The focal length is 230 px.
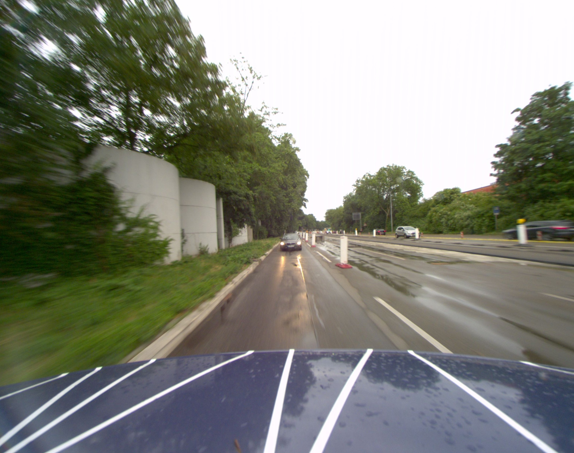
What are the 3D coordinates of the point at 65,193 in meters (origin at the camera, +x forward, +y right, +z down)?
(7.30, -6.79, -1.00)

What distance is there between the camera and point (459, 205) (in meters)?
36.1

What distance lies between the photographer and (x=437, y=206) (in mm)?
39643

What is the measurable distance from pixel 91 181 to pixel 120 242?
2.13 meters

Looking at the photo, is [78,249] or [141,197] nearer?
[78,249]

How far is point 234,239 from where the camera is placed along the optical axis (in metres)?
26.5

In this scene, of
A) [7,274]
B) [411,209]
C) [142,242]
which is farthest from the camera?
[411,209]

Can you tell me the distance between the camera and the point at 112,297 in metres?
5.03

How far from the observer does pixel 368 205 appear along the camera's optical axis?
69.3m

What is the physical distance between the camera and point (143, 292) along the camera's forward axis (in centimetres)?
555

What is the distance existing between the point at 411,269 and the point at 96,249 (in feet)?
36.1

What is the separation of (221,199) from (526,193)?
95.3 feet

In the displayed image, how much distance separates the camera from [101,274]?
24.9 ft

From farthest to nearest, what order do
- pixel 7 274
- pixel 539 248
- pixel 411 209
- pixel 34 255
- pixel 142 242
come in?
pixel 411 209, pixel 539 248, pixel 142 242, pixel 34 255, pixel 7 274

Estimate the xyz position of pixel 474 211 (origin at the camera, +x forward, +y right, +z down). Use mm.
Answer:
(29747, 24521, -1967)

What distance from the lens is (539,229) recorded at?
51.1 feet

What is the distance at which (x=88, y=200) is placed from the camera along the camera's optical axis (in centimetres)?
732

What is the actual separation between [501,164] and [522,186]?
13.3ft

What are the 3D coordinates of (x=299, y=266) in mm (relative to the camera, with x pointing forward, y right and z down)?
(10314, 566, 1819)

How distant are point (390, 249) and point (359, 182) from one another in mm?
58405

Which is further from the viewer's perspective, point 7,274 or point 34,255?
point 34,255

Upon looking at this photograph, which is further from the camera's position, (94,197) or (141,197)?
(141,197)

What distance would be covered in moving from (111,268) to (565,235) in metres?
24.6
